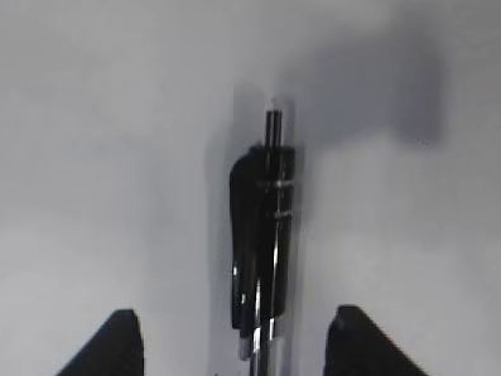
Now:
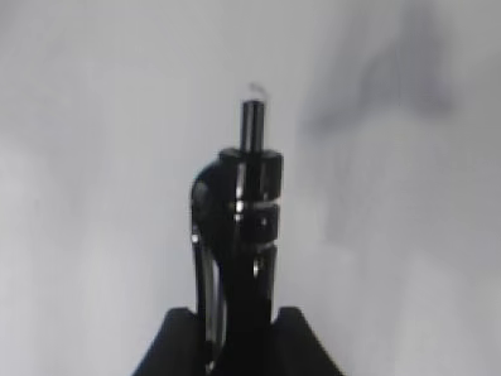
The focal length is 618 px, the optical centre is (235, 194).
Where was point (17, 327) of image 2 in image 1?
[23, 359]
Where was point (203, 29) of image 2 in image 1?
[158, 15]
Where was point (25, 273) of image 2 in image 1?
[22, 302]
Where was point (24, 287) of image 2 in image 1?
[23, 316]
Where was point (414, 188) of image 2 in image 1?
[415, 148]
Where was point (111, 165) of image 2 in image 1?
[88, 177]
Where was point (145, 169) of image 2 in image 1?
[124, 175]
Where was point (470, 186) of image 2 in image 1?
[476, 136]
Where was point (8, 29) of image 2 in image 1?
out of view
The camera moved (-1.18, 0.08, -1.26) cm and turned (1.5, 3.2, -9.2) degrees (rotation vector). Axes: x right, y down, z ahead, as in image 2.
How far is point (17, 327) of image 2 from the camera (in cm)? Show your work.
Same point in image 1: (23, 359)
Lens distortion: small
With the camera's turn undone = (23, 359) rotated by (-1.5, -3.2, 9.2) degrees = (-44, 340)
Disparity in x = -44 − 17 = -61 px
Pixels from centre = -44 − 235 = -279 px
Depth = (focal length × move right − pixels from centre × move ahead) ÷ disparity = (618 × (-1.18) − (-279) × (-1.26)) ÷ (-61) = (-729.24 − 351.54) ÷ (-61) = -1080.78 ÷ (-61) = 17.7 cm
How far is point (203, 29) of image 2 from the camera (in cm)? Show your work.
Same point in image 1: (158, 15)
Lens distortion: small
With the camera's turn undone = (158, 15) rotated by (-1.5, -3.2, 9.2) degrees = (152, 18)
Disparity in x = 152 − 203 = -51 px
Pixels from centre = 152 − 235 = -83 px
Depth = (focal length × move right − pixels from centre × move ahead) ÷ disparity = (618 × (-1.18) − (-83) × (-1.26)) ÷ (-51) = (-729.24 − 104.58) ÷ (-51) = -833.82 ÷ (-51) = 16.3 cm
